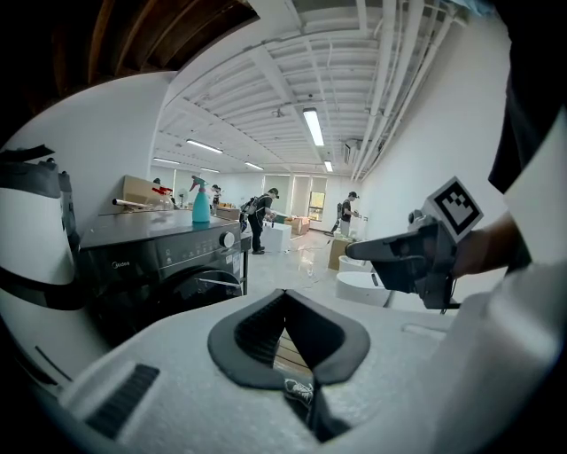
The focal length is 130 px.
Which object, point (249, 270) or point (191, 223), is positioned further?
point (249, 270)

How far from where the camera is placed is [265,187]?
525.4 centimetres

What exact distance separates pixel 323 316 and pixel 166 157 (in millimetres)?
6435

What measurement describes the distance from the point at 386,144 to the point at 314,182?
323.7 cm

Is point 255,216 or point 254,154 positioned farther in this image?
point 254,154

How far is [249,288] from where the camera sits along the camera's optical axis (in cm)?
175.2

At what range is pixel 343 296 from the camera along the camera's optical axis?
4.535 ft

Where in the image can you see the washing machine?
(159, 265)

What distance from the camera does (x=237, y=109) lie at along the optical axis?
80.34 inches

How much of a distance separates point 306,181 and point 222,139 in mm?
3279

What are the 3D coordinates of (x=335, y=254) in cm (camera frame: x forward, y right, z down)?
(254.2, 103.3, 58.6)

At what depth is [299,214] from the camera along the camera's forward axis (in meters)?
5.170

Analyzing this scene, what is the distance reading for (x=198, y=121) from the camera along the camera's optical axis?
2309 mm

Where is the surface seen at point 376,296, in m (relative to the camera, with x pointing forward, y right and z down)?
(1.214, 1.030, 0.802)

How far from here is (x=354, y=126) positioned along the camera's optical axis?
2.070m

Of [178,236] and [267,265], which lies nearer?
[178,236]

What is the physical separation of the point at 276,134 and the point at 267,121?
2.043 ft

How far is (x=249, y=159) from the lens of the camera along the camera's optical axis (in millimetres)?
5008
